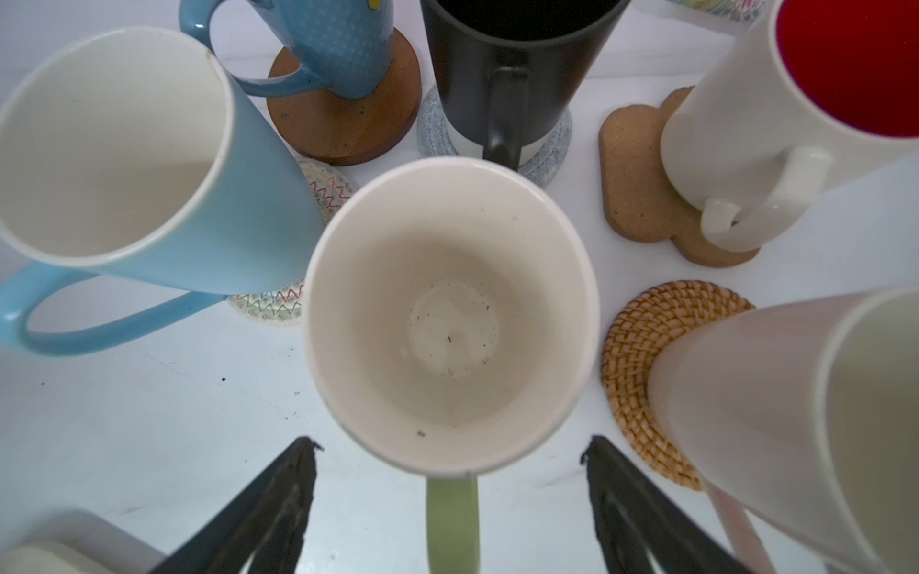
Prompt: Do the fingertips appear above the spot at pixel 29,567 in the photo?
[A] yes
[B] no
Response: [A]

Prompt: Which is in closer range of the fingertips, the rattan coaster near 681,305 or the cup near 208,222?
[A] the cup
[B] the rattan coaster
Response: [A]

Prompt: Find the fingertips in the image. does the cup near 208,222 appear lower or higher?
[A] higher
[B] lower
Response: [A]

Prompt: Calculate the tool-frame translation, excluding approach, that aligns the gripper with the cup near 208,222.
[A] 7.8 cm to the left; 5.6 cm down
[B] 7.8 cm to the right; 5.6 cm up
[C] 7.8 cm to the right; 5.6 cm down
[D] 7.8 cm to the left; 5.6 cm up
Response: [D]

